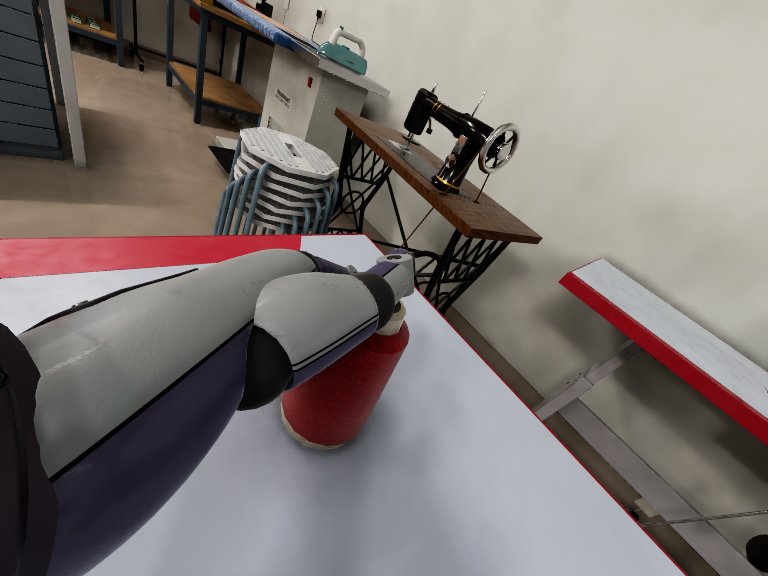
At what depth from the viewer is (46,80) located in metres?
1.219

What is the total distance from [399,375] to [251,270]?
0.218m

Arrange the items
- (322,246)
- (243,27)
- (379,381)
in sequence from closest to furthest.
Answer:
(379,381)
(322,246)
(243,27)

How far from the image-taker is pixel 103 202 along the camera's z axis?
1323 millimetres

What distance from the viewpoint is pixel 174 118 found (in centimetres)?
225.2

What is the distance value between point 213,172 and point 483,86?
5.429 ft

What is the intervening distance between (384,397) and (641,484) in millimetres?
1329

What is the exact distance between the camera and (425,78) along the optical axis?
64.94 inches

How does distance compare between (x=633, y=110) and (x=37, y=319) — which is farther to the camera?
(x=633, y=110)

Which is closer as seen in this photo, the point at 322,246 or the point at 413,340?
the point at 413,340

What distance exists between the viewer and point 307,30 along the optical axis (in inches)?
89.08

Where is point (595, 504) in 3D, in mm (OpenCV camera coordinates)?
(190, 194, 269)

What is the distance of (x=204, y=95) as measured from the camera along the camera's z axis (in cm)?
231.1

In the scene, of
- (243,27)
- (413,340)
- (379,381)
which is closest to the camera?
(379,381)

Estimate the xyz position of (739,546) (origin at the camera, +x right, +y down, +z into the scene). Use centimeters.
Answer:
(127.4, 92.6, 107.2)

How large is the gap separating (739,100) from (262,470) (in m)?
1.555

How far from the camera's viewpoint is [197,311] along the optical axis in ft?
0.214

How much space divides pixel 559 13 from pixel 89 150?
228.9cm

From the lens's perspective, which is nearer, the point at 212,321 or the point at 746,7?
the point at 212,321

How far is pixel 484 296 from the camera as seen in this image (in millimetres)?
1600

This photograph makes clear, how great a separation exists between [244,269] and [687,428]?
1.655 m

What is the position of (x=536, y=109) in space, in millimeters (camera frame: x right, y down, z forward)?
(666, -779, 1306)

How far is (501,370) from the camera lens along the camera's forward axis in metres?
1.587
